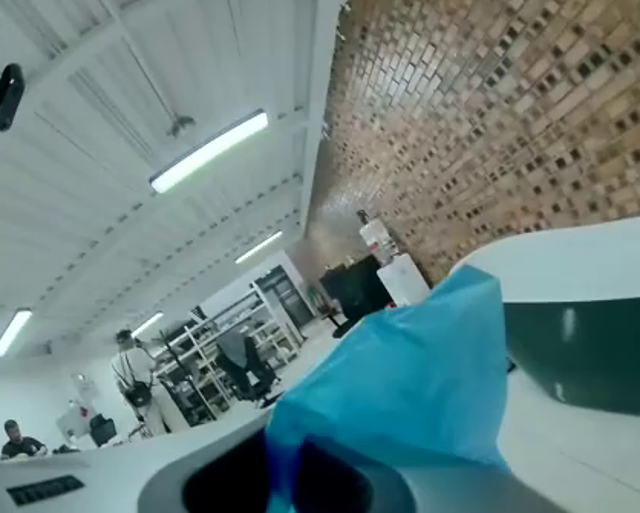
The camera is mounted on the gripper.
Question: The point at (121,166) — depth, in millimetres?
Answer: 1609 mm

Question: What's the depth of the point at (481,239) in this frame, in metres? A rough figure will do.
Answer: 1.47 m

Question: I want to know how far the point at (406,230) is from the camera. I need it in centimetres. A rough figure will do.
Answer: 221 cm

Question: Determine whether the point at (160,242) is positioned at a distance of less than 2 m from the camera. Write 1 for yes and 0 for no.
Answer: 0

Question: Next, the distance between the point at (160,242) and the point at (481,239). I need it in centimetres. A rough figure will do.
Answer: 372 cm

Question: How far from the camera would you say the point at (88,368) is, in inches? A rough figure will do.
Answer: 105 in

